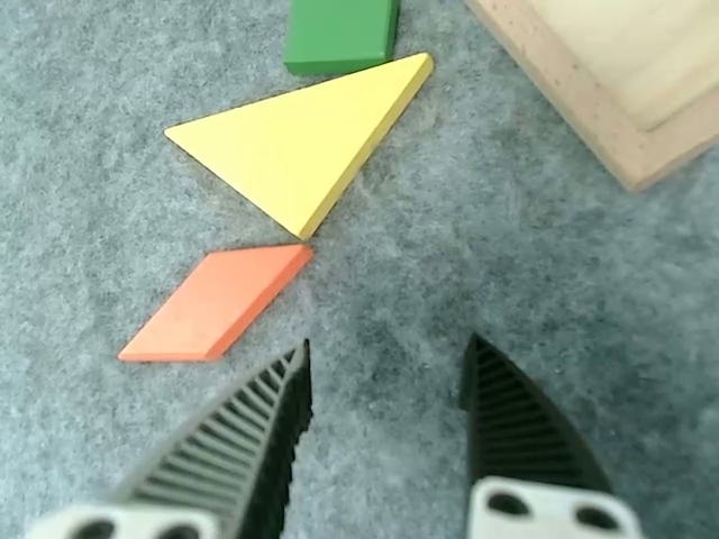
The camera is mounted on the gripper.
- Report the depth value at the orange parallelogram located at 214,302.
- 0.164m
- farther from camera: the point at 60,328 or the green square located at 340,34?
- the point at 60,328
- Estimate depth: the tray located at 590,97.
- 0.142m
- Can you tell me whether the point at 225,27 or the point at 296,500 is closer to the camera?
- the point at 296,500
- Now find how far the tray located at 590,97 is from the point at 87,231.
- 0.181m
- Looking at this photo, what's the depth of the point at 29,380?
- 0.193m
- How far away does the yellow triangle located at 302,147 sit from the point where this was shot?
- 0.162m
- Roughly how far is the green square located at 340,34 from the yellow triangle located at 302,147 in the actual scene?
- 0.039m
